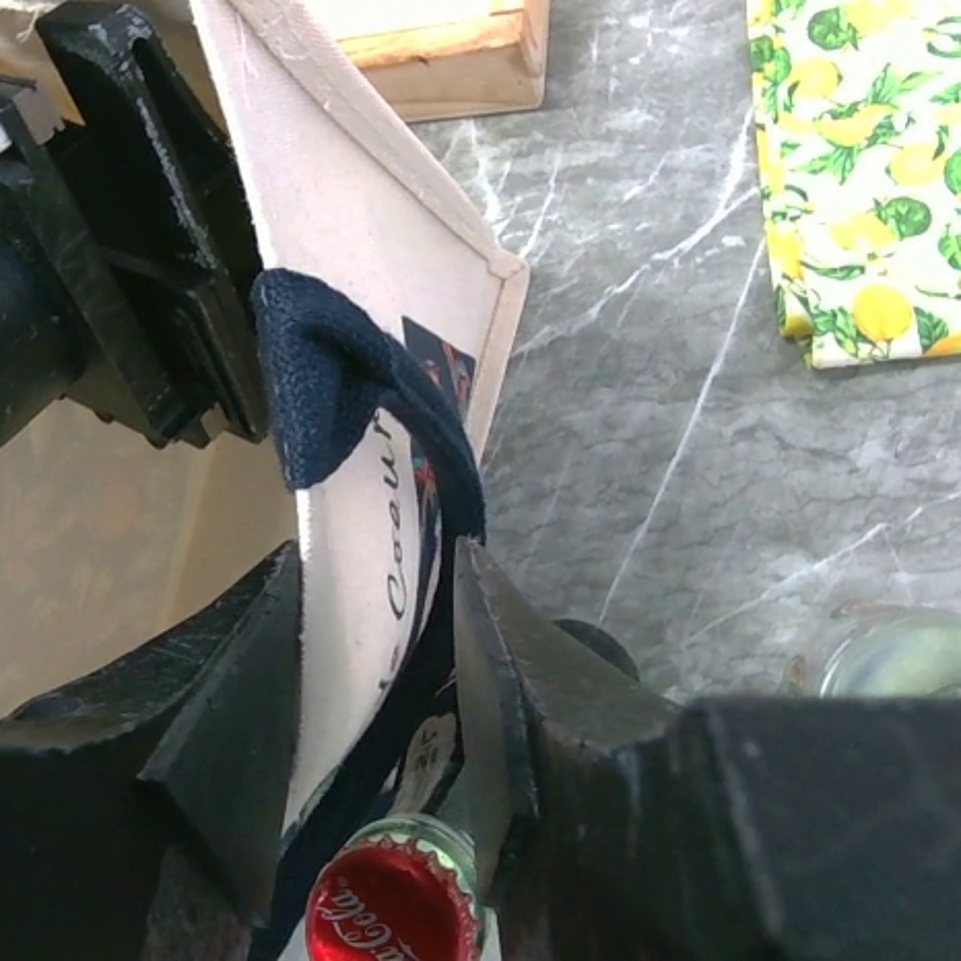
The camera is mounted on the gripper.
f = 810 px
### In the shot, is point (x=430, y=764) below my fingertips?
yes

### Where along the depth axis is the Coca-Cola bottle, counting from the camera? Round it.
13 cm

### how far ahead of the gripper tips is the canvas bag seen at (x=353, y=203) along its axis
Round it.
9 cm

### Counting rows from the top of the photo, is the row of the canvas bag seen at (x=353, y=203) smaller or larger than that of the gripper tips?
smaller

